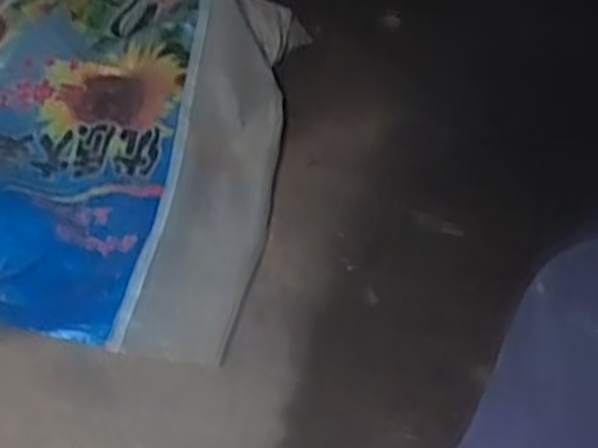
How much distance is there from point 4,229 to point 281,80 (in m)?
0.49

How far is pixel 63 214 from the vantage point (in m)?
1.24

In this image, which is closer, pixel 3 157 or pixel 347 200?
pixel 347 200

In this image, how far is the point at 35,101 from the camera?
4.587 ft

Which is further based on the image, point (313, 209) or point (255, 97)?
point (255, 97)

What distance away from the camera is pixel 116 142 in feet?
4.30

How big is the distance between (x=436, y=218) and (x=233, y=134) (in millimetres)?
314

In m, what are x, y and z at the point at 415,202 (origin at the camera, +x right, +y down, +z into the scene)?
(0.153, -0.028, 1.221)

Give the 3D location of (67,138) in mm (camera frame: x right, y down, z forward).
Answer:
(-337, -125, 1341)

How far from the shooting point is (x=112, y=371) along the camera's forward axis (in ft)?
3.50

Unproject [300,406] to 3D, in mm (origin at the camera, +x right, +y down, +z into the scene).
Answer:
(2, 206, 1042)

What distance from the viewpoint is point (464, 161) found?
4.056 ft

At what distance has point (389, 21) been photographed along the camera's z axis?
1617 millimetres

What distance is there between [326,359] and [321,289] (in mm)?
106

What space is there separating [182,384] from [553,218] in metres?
0.54

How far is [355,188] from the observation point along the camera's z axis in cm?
120.6

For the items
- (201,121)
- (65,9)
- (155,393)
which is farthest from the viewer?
(65,9)

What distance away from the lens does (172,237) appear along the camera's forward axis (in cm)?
117.2

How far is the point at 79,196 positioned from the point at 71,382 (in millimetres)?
304

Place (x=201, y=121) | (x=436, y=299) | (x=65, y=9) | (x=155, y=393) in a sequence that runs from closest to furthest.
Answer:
1. (x=155, y=393)
2. (x=436, y=299)
3. (x=201, y=121)
4. (x=65, y=9)

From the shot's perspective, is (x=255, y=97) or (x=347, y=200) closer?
(x=347, y=200)

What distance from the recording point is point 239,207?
1.23 metres

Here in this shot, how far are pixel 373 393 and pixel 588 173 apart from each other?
1.295ft
